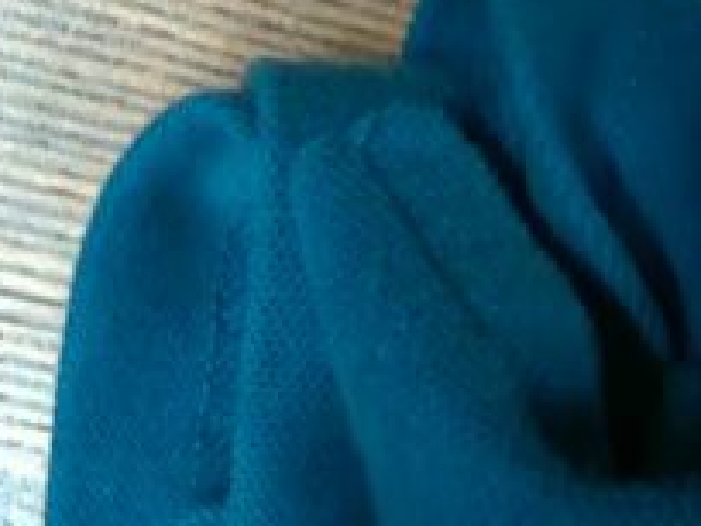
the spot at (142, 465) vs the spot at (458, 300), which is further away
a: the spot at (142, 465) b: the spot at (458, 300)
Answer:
a
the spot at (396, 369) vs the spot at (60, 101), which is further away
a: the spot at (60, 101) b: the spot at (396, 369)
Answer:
a
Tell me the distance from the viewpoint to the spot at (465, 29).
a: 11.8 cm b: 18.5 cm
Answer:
a
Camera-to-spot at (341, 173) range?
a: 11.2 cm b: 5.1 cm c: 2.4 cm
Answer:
a
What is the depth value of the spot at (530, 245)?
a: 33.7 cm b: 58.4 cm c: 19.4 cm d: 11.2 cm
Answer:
d
